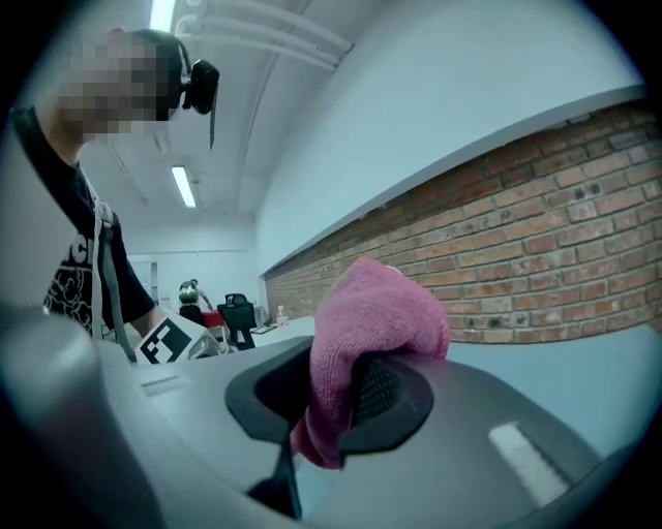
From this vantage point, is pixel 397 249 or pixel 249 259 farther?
pixel 249 259

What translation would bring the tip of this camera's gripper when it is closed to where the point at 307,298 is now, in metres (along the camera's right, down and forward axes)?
(-0.280, 0.350, 1.478)

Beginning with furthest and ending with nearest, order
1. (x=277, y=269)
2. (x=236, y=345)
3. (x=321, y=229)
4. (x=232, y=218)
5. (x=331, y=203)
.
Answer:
(x=232, y=218) → (x=277, y=269) → (x=236, y=345) → (x=321, y=229) → (x=331, y=203)

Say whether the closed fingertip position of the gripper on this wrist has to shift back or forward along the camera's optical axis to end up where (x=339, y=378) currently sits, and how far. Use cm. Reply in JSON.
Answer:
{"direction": "back", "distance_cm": 2.9}

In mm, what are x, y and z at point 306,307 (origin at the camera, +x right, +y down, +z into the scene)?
(-307, 516, 1619)

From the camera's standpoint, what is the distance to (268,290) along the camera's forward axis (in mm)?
3362

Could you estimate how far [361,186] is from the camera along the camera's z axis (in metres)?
0.72

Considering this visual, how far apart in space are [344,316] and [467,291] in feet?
2.04

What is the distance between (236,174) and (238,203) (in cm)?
109.6

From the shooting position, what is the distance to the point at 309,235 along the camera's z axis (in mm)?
1181

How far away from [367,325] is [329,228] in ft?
3.13

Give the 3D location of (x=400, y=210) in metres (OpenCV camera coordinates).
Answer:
(0.314, -0.237, 0.694)

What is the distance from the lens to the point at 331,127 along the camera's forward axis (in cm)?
89.3

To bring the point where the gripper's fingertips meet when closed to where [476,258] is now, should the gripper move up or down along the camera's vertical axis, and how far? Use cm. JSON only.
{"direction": "up", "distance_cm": 5.6}

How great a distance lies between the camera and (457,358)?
0.39m

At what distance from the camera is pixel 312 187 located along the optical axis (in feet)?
3.66

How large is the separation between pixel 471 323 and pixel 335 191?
3.072 ft

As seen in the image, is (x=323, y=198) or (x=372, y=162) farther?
(x=323, y=198)

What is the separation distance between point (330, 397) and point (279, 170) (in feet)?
7.64

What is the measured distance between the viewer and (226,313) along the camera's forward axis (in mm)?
1633

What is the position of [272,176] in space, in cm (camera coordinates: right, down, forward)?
(-100.9, -134.7, 223.4)

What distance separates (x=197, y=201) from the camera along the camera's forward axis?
112.67 inches

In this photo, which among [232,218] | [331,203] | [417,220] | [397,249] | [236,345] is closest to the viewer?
[417,220]

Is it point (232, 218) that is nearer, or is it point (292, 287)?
point (292, 287)

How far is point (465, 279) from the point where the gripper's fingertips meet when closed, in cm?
61.1

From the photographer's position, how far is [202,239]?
10.349ft

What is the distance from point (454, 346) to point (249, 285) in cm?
391.6
